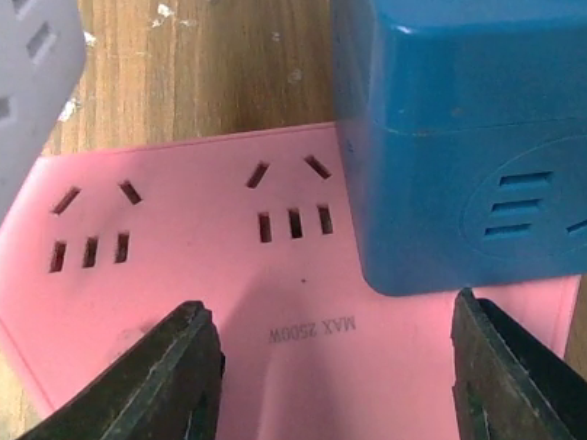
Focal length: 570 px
(1) If a cord tied at the lens exactly reached the plug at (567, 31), would it be too short for the pink adapter?
Solution: yes
(2) With depth measured from the camera, does `depth(the pink adapter) < depth(the plug)` hold?
Solution: no
(3) If this photo were printed on clear film and viewed from the front, would the plug be on the left or right of the pink adapter?
Solution: right
(4) If the plug were moved to the other side of the pink adapter, which way would it travel in the picture, right or left?
Solution: left
